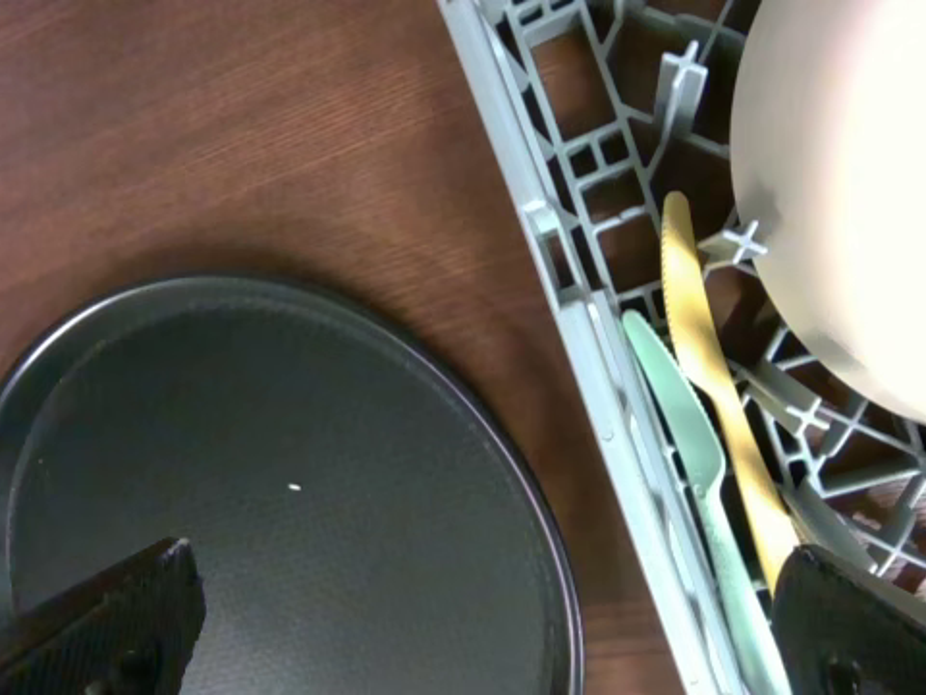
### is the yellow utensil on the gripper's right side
Yes.

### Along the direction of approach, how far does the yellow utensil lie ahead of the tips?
About 15.8 centimeters.

